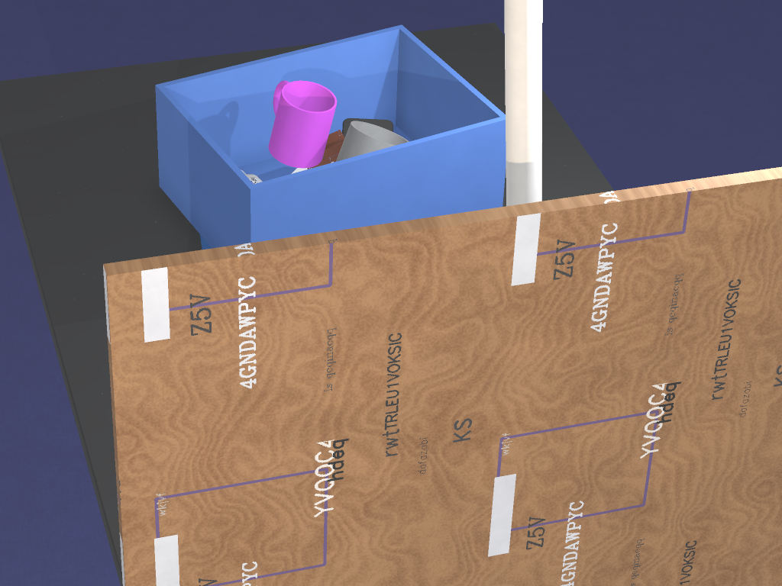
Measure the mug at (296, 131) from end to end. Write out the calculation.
Real size ≈ 12.2 cm
Opposite edges: (288, 165), (309, 82)
Size in the image = √((309 - 288)² + (165 - 82)²) = 86 px
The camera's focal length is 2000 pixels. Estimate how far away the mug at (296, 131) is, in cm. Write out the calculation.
Depth = focal length × real size / size in the image = 2000 × 12.2 / 86 = 283.7 cm
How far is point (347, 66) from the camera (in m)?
2.962
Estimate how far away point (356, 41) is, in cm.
294.4
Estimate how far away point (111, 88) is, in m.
3.143
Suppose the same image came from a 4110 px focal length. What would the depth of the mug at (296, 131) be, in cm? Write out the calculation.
Depth = focal length × real size / size in the image = 4110 × 12.2 / 86 = 583.0 cm
